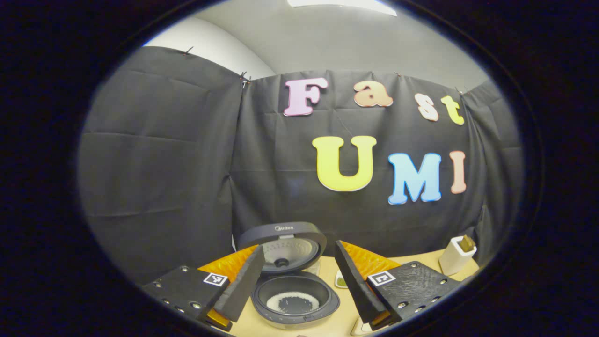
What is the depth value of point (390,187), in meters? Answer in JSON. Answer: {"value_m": 0.708}
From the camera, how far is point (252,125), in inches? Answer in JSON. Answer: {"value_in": 37.0}
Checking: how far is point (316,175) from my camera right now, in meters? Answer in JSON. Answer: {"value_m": 0.826}
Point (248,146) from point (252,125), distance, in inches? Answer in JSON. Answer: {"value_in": 7.0}
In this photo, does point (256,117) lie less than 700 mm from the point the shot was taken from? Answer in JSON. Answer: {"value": false}
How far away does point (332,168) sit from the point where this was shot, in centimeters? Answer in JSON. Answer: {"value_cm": 80.3}
